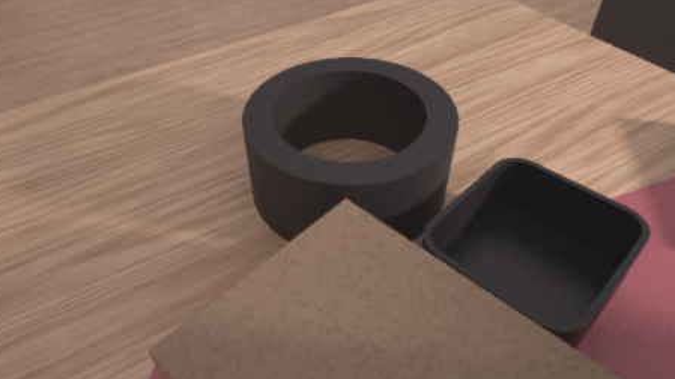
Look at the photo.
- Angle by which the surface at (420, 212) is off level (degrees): 90 deg
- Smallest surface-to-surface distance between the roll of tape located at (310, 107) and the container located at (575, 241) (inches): 0.5 inches
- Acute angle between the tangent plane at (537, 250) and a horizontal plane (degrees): 0 deg
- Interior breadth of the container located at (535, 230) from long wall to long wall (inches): 2.5 inches
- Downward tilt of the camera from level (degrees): 44 deg
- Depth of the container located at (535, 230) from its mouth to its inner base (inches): 1.1 inches
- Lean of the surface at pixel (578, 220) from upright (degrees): 0 deg
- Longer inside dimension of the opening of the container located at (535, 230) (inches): 2.9 inches
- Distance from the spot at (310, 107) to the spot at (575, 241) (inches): 5.9 inches
